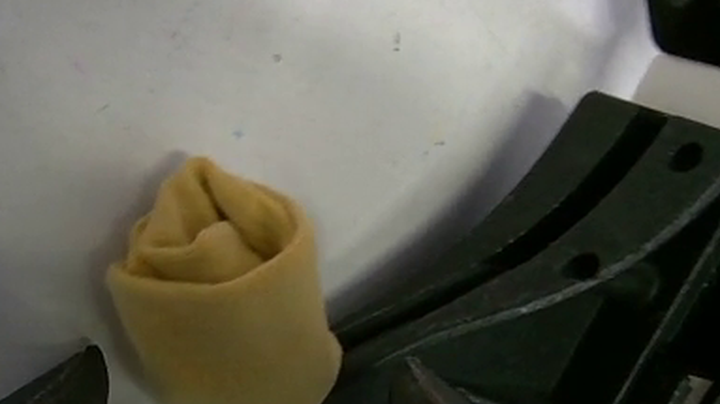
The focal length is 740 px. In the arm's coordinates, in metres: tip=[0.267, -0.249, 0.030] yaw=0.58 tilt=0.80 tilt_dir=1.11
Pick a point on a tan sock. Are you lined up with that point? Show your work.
Tan sock: pixel (215, 288)
Going straight down, the gripper lands at: (181, 325)
Gap right in the image ≈ -0.006 m (measured in the arm's xy plane; from this camera angle, the point appears right of the landing spot)
Gap up in the image ≈ 0.022 m
Image right, in the arm's axes = (cos(yaw), sin(yaw)) = (cos(0.58), sin(0.58)) = (0.836, 0.548)
Image up, in the arm's axes = (-sin(yaw), cos(yaw)) = (-0.548, 0.836)
Move = gap right × image right + gap up × image up = -0.006 × (0.836, 0.548) + 0.022 × (-0.548, 0.836) = (-0.017, 0.015) m
Target = tip + move = (0.267, -0.249) + (-0.017, 0.015) = (0.250, -0.234) m
Length of the move = √((-0.017)² + 0.015²) = 0.023 m
Lined up (within 0.02 m)? 0.023 ≥ 0.02, so no
